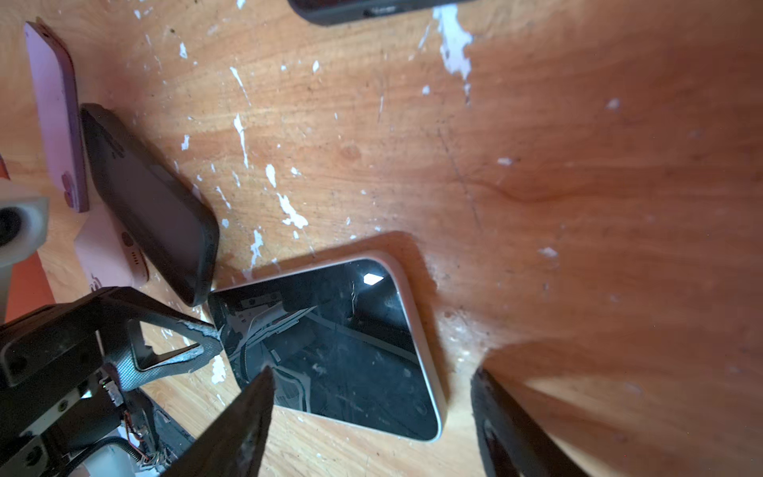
<question>Swinging the camera right or left: which one points it more at the purple phone near (x=57, y=105)?</question>
<answer>left</answer>
<question>Which side edge of the image is the black phone case near (x=101, y=125) not close to, right or left?</question>
<answer>right</answer>
